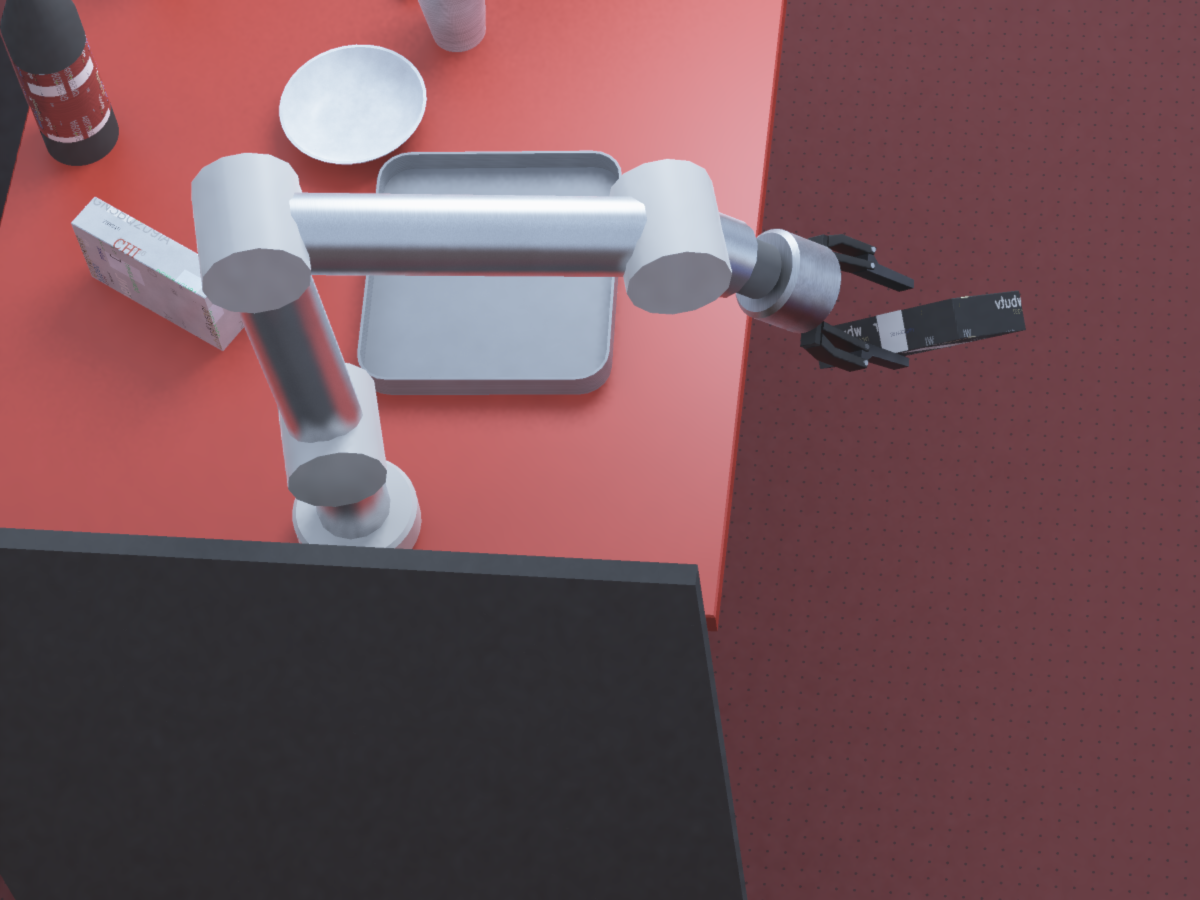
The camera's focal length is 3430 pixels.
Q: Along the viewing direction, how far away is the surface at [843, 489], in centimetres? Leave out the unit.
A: 423
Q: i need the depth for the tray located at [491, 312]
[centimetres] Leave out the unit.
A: 331
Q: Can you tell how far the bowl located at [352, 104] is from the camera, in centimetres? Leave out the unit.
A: 346
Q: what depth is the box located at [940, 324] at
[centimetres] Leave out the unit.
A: 299
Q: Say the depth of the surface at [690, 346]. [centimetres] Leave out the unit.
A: 327
